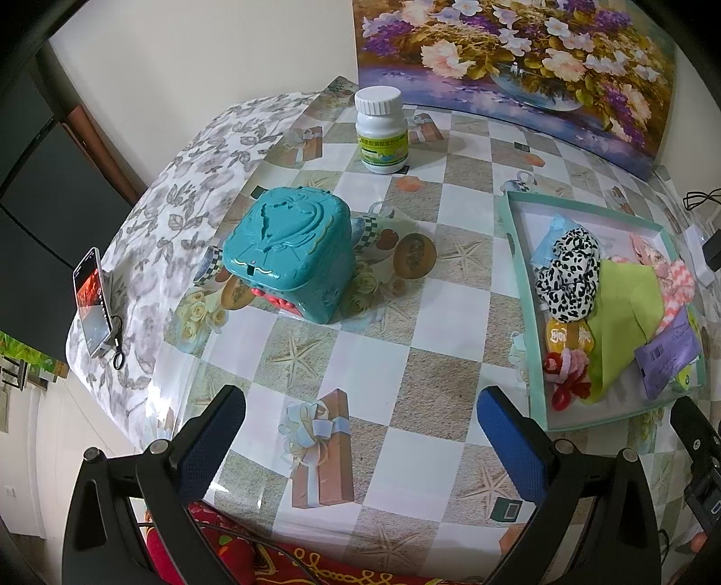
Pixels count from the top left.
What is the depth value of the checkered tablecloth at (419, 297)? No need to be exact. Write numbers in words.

Twenty-four centimetres.

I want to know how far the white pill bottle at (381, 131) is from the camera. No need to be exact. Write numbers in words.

Twenty-five centimetres.

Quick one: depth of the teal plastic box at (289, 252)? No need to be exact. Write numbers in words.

Seventeen centimetres.

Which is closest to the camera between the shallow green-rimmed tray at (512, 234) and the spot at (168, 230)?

The shallow green-rimmed tray at (512, 234).

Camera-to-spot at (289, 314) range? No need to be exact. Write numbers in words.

Twenty-five centimetres.

